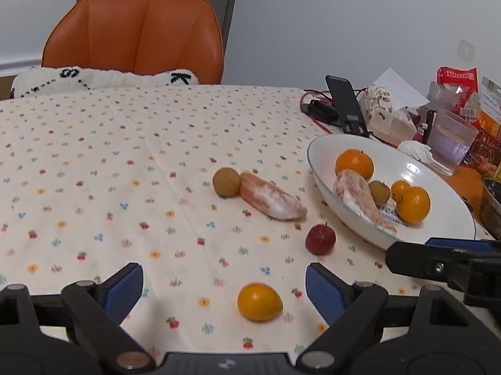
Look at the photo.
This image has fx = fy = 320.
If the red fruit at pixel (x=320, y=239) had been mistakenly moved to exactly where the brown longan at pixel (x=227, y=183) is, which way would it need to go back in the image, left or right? right
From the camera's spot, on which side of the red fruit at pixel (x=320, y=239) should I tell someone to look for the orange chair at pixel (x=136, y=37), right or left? left
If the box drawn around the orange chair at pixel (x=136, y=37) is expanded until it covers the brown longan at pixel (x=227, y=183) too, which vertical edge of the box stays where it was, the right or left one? left
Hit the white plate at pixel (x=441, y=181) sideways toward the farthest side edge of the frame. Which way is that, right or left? left
